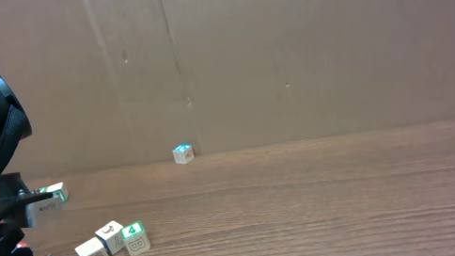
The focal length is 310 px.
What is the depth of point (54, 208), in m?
0.592
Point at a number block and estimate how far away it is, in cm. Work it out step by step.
Location: (133, 234)
Edge pixels: (129, 225), (142, 252)
Span in pixels = sqrt((142 - 129)^2 + (252 - 225)^2) = 30 px
Physical span ≈ 4.0 cm
Depth = focal length * physical span / span in pixels = 310 * 4.0 / 30 = 41.3 cm
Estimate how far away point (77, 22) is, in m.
0.575
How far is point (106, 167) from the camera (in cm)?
72.0
